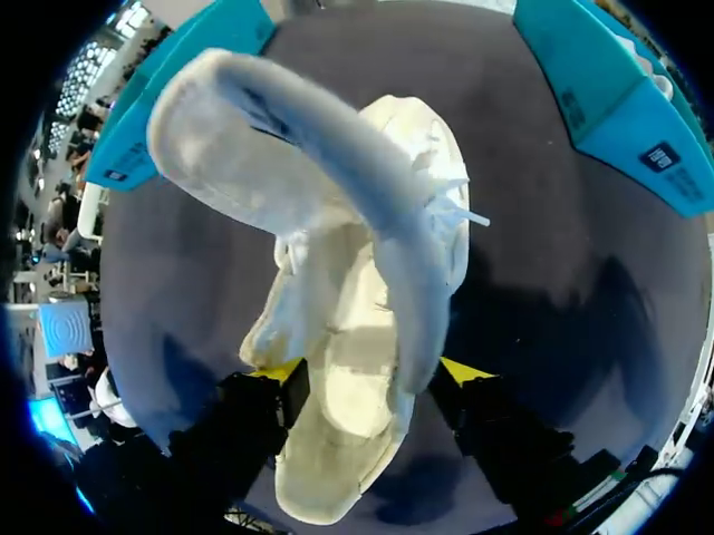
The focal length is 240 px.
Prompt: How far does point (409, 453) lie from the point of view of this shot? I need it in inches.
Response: That's 7.0 inches.

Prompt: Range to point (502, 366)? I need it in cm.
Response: The camera is 16.7 centimeters from point (502, 366).

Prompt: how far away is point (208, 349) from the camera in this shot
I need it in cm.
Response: I'd estimate 21.7 centimeters.

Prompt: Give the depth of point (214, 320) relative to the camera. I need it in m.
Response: Roughly 0.214 meters.

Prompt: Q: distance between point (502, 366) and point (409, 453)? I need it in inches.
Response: 4.8 inches or so.

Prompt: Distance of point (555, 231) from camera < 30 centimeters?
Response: Yep.

